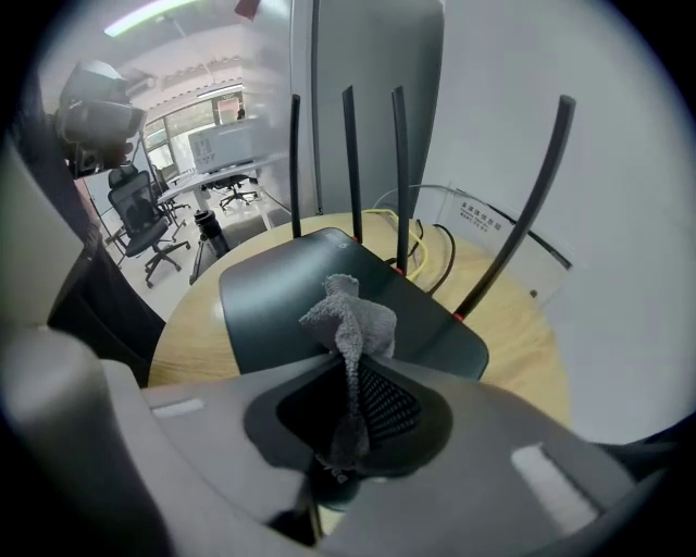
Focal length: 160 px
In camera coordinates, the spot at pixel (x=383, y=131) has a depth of 379 mm.
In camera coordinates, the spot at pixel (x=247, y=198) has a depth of 2267 mm.
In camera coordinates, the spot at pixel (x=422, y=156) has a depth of 544 mm.
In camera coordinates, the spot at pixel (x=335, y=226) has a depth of 329 mm.
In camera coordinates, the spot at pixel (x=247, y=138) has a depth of 636 mm.
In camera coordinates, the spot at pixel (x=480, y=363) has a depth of 106 mm.
